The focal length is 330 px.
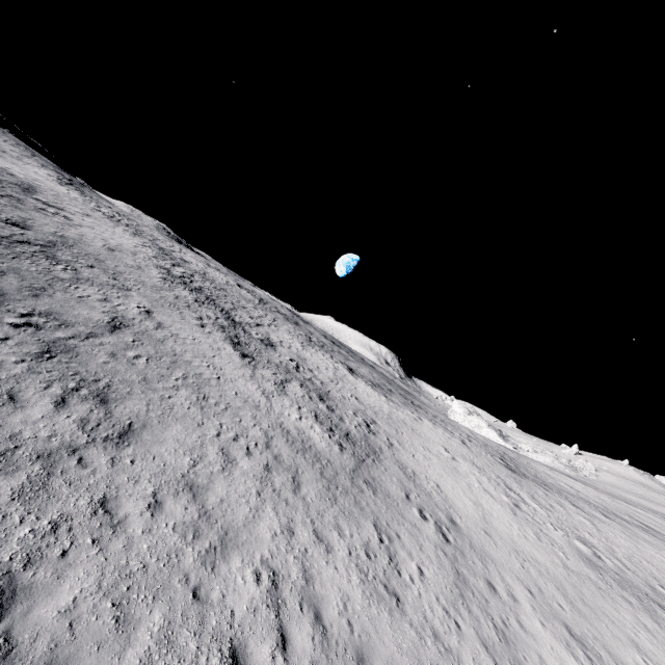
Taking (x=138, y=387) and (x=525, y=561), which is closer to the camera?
(x=138, y=387)

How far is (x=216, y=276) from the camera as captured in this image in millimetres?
54438

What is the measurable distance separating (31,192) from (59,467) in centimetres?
3542

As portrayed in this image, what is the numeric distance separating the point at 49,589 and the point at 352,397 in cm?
2249

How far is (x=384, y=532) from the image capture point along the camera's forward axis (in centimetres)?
1203

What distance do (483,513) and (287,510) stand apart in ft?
42.3

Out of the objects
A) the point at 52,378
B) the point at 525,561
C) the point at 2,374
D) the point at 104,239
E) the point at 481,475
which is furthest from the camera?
the point at 104,239

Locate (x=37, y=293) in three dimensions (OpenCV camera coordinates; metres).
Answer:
(-12.22, -1.62, 13.80)

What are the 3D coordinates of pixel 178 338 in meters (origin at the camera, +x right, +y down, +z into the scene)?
(-8.37, 0.31, 18.03)

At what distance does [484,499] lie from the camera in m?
20.0

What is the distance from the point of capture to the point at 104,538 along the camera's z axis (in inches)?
266

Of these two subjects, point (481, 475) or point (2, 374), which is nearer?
point (2, 374)

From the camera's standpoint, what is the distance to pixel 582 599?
14.5m

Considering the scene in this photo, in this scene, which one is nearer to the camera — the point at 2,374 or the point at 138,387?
the point at 2,374

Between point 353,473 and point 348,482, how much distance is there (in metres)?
1.03

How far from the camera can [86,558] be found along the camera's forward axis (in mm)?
6285

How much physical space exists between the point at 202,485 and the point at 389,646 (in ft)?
20.3

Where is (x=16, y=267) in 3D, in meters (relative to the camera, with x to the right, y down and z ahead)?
(-13.98, -2.87, 14.69)

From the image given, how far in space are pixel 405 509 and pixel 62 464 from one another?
40.5ft

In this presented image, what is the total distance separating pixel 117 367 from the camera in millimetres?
12344

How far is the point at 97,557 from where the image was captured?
6395mm

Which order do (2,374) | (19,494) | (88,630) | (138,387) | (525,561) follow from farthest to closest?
(525,561), (138,387), (2,374), (19,494), (88,630)

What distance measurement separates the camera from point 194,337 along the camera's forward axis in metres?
19.6
